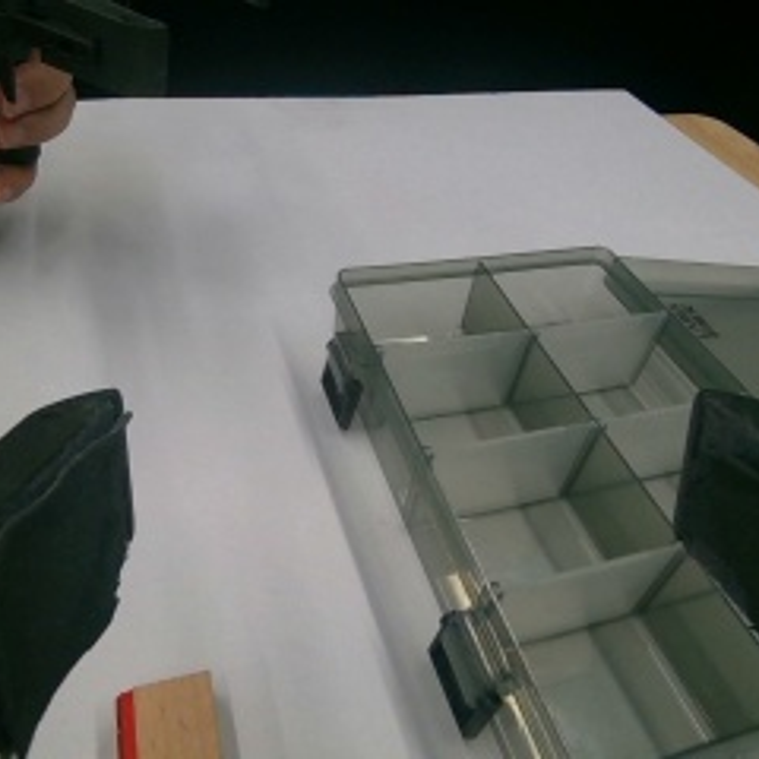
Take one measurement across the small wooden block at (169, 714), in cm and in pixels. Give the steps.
Real size ≈ 2.5 cm
Edge pixels: (118, 714), (216, 714)
Apparent size = 216 − 118 = 98 px
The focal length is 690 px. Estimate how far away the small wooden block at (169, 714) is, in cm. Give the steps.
Distance = focal length × real size ÷ apparent size = 690 × 2.5 ÷ 98 = 17.6 cm
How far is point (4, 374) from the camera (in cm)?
27.6
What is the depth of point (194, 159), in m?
0.42
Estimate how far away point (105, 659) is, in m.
0.20
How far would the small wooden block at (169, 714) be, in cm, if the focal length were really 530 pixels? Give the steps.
Distance = focal length × real size ÷ apparent size = 530 × 2.5 ÷ 98 = 13.5 cm
